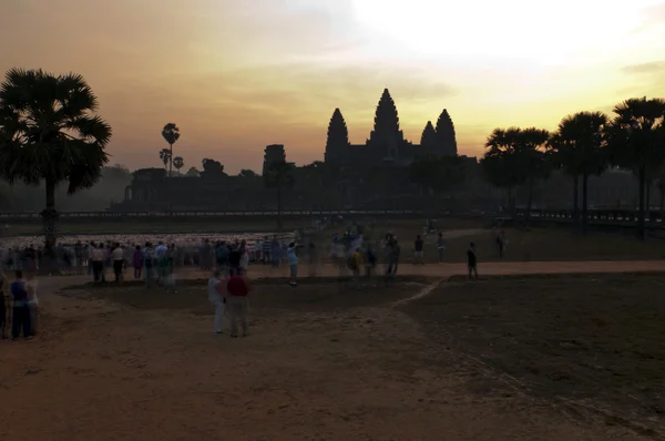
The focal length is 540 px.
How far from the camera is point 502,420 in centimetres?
671

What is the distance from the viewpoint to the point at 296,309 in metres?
14.1

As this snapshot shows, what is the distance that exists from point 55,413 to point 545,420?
6.37 metres

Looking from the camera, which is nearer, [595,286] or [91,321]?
[91,321]

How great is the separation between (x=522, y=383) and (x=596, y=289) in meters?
9.36

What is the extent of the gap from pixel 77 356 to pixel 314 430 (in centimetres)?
570

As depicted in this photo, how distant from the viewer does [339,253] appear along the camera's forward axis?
2500 cm

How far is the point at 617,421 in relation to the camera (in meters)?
6.60

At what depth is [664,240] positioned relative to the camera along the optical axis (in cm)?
2989

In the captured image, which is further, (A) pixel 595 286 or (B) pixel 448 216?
(B) pixel 448 216

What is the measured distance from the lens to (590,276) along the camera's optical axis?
1866 cm

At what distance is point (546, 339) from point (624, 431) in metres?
4.30

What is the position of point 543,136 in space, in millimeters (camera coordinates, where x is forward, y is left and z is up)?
(51688, -20307, 8048)

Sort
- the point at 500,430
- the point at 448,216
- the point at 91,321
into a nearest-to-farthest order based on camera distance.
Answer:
1. the point at 500,430
2. the point at 91,321
3. the point at 448,216

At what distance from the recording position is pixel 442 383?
812 cm

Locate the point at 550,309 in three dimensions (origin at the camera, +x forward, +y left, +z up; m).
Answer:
(13.30, -5.39, -2.21)

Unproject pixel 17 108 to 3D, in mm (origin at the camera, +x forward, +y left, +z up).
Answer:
(20562, 12065, 4304)

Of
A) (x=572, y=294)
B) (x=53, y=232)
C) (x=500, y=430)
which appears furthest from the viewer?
(x=53, y=232)

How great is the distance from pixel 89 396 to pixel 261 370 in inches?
103

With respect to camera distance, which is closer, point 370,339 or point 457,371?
point 457,371

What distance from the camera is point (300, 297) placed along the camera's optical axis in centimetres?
1577

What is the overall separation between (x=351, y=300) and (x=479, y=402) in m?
7.82

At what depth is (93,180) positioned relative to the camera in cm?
2145
